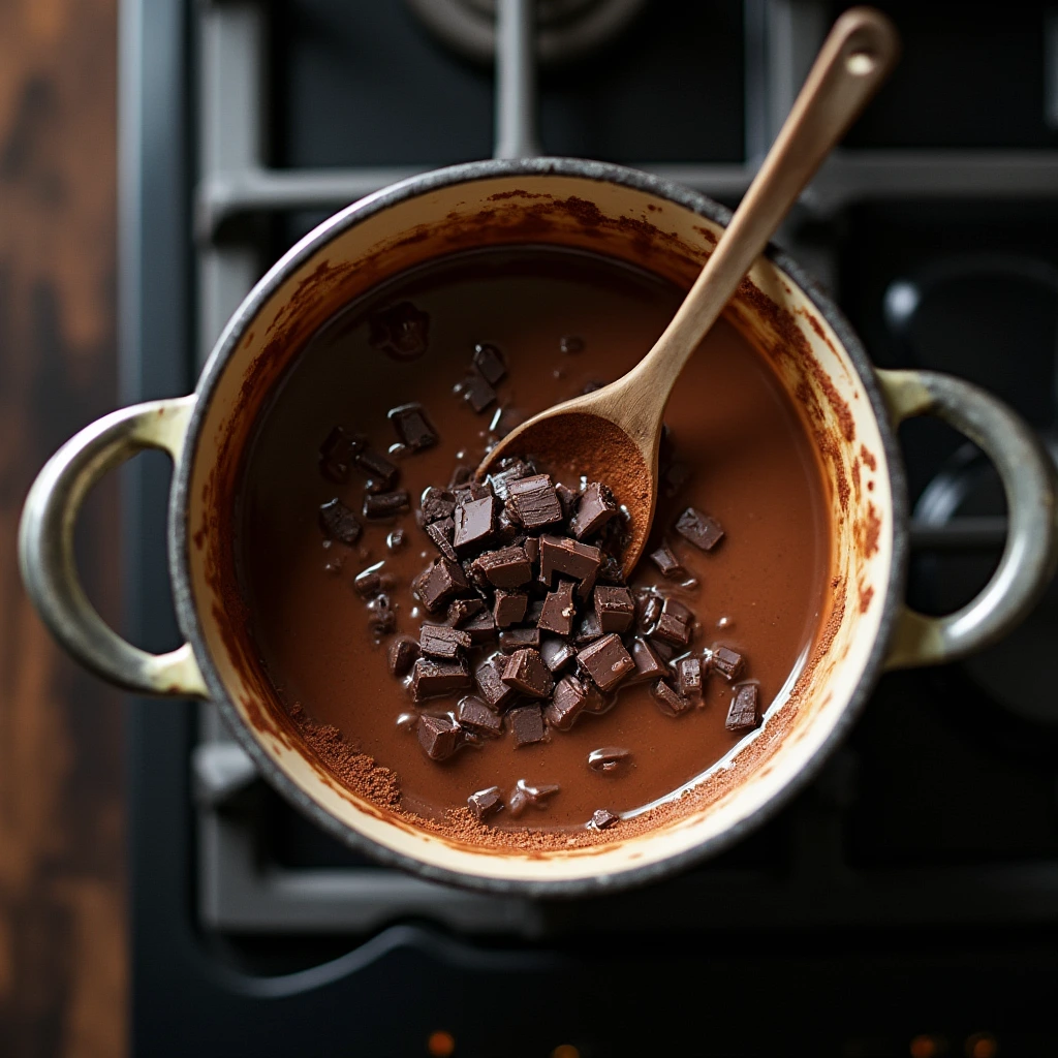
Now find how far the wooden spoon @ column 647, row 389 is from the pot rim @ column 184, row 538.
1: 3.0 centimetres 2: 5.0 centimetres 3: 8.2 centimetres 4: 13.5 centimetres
4
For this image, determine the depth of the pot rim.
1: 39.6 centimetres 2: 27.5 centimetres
1
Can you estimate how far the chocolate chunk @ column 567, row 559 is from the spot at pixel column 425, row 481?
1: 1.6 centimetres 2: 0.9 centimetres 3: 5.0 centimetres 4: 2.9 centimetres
3
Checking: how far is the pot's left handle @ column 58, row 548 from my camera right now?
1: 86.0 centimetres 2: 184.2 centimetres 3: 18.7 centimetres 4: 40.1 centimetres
4
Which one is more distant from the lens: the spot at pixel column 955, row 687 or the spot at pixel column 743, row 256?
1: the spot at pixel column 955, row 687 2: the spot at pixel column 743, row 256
1
